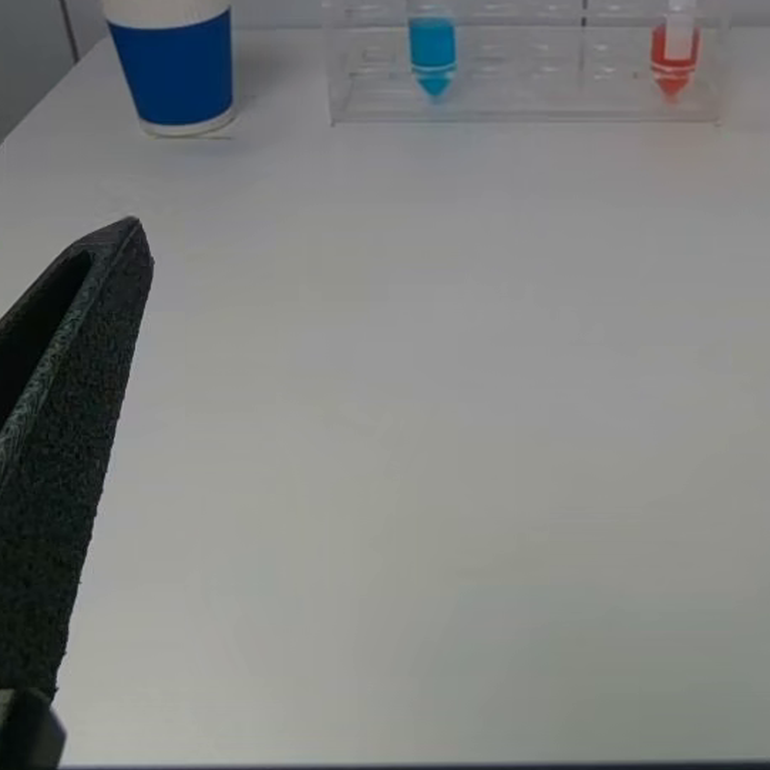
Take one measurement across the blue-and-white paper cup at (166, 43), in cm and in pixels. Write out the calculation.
Actual size: about 6.5 cm
Edge pixels: (114, 44), (231, 42)
Size in pixels = sqrt((231 - 114)^2 + (44 - 42)^2) = 117 px
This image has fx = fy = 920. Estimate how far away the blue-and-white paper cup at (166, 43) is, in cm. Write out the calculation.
Depth = focal length * actual size / size in pixels = 920 * 6.5 / 117 = 51.1 cm
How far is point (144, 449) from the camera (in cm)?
34.4
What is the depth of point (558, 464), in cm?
33.3
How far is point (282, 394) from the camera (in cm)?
36.6
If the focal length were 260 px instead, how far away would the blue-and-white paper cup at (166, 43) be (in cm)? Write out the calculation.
Depth = focal length * actual size / size in pixels = 260 * 6.5 / 117 = 14.4 cm
